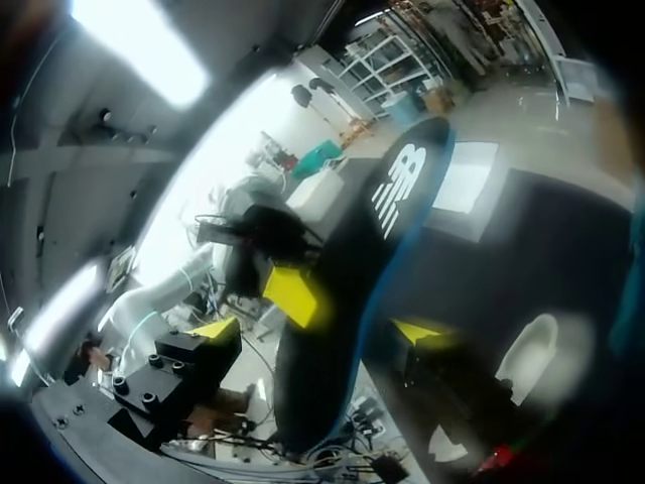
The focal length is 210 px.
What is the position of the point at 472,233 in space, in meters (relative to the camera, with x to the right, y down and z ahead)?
(0.370, -0.026, 0.405)

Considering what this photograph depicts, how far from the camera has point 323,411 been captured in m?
0.093

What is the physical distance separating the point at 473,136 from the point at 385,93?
2.668 metres

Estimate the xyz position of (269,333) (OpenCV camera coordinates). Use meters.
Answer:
(-0.549, 1.048, 2.327)

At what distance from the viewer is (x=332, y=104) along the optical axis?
4014 millimetres

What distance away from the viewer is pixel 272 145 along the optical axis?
1.498 m

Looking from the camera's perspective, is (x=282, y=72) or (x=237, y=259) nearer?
(x=237, y=259)

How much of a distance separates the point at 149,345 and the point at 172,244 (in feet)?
14.333

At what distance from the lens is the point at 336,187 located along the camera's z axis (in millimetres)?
1241

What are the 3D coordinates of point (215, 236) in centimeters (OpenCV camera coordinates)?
(-8.6, -0.7, 16.8)

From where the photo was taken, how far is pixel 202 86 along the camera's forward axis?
2854mm

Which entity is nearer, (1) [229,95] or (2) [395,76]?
(2) [395,76]

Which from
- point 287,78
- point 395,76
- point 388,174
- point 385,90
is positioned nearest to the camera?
point 388,174

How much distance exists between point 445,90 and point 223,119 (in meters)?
4.003

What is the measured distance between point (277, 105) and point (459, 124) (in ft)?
11.297

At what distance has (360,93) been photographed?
4.059 metres

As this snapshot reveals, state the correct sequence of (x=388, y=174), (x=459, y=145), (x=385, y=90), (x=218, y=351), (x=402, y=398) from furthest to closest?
(x=385, y=90) > (x=459, y=145) > (x=402, y=398) > (x=388, y=174) > (x=218, y=351)

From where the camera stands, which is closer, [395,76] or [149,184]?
[395,76]

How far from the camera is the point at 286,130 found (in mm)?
3935

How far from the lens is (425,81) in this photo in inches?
88.29

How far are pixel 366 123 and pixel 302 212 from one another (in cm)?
439.7

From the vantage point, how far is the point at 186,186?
3604 mm

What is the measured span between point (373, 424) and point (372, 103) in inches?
218.38
